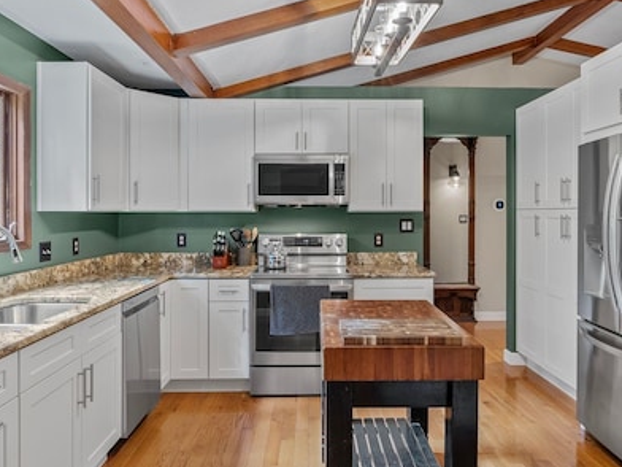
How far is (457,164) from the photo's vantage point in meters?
6.71

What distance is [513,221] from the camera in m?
4.67

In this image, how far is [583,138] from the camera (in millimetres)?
3238

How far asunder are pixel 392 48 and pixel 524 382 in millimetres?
3157

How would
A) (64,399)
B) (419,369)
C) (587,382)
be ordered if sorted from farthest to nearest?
(587,382)
(64,399)
(419,369)

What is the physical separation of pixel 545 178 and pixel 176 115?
2907 millimetres

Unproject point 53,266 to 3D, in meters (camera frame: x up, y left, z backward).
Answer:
(-0.20, 1.66, -3.44)

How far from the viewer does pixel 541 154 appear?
4.00 meters

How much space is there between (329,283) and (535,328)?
172 cm

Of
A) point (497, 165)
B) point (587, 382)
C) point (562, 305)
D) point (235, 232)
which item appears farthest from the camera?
point (497, 165)

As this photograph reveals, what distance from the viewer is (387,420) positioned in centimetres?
275

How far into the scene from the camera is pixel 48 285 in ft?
11.0

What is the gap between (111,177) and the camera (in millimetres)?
3593

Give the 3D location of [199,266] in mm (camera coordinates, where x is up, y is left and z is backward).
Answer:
(-270, 953, -4541)

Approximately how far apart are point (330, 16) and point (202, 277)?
2.05 metres

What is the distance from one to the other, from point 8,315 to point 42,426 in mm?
718

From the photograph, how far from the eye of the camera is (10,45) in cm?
292

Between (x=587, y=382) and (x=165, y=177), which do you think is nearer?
(x=587, y=382)

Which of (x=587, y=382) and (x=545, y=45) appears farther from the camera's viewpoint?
(x=545, y=45)

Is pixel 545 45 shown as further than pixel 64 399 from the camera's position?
Yes

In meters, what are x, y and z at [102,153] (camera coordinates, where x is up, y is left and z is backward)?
(0.53, 1.35, -3.43)

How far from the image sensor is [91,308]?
2.53 metres

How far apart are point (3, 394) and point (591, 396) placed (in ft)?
9.69
